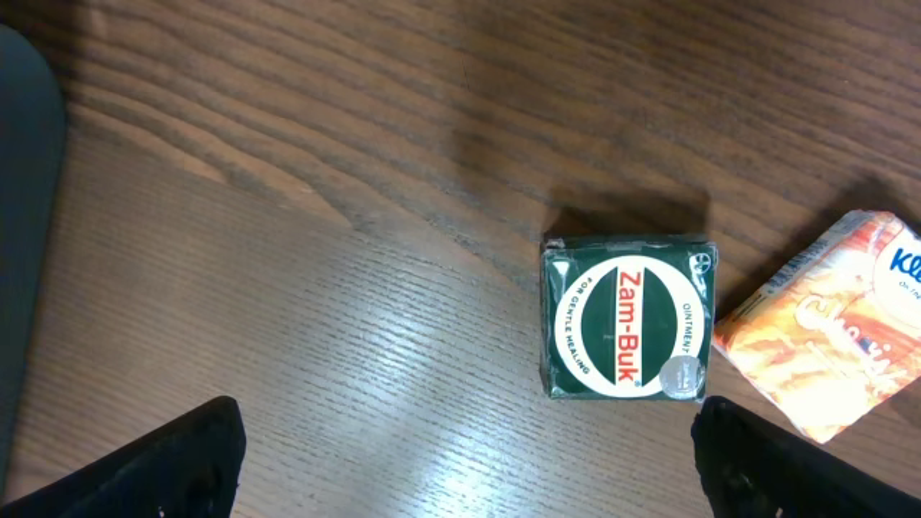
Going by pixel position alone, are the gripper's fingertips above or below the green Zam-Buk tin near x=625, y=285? Below
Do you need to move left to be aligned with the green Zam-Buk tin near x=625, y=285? No
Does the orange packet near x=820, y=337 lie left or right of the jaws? Right
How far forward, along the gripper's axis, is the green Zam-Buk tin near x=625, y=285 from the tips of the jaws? About 8.0 cm
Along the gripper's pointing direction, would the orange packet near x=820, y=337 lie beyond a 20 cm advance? No
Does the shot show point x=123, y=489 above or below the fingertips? Below
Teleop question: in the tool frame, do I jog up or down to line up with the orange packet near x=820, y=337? Down
